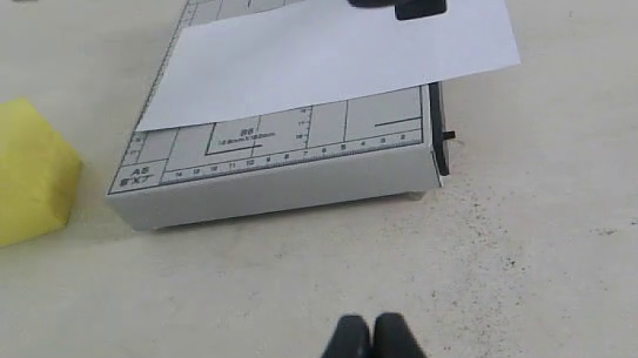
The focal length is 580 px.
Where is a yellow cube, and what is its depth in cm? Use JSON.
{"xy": [40, 167], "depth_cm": 35.5}
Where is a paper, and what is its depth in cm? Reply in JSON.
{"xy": [320, 49], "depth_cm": 34.6}
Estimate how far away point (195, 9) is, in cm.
41.8
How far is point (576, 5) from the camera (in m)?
0.367
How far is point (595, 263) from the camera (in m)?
0.252
